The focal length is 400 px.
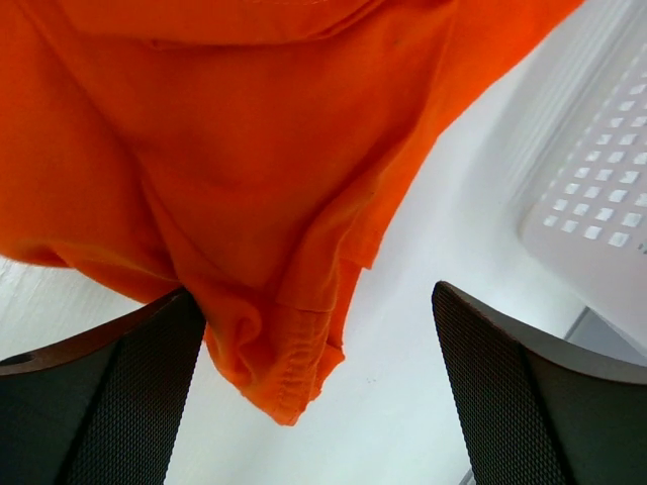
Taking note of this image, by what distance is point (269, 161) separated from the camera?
0.14 metres

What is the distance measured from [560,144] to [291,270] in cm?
18.4

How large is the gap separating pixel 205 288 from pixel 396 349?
0.14 m

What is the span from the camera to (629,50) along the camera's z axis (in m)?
0.22

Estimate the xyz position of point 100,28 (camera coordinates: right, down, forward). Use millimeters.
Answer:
(-62, -59, 109)

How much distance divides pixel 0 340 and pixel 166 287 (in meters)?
0.07

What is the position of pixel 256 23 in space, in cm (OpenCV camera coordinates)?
(-2.1, -6.8, 12.2)

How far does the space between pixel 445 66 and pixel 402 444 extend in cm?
23.9

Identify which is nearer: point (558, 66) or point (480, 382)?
point (480, 382)

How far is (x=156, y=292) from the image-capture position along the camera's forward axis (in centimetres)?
14.7

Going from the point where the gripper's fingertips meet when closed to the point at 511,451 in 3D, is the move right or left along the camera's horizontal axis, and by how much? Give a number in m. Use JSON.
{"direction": "right", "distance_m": 0.044}

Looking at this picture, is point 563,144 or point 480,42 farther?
point 563,144

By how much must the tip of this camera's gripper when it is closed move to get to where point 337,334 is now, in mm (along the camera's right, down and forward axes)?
(9, 28, 48)

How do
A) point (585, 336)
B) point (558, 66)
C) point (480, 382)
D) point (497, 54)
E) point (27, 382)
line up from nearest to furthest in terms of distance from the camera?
point (27, 382)
point (480, 382)
point (497, 54)
point (558, 66)
point (585, 336)

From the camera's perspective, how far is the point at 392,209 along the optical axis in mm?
188

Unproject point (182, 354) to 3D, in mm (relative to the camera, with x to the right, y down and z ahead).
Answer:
(-44, 35, 122)

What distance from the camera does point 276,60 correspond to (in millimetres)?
130

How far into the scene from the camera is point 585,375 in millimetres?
65

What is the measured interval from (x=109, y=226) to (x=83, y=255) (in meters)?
0.01

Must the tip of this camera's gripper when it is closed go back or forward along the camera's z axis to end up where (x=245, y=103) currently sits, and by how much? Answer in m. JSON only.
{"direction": "back", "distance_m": 0.019}

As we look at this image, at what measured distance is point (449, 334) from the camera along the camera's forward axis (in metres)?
0.13

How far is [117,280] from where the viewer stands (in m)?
0.14

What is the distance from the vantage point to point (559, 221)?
21.2cm

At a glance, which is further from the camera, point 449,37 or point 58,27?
point 449,37

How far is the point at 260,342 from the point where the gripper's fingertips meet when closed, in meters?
0.03

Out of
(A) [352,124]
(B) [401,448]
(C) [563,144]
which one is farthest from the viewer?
(B) [401,448]

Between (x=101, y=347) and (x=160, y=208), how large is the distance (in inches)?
2.34
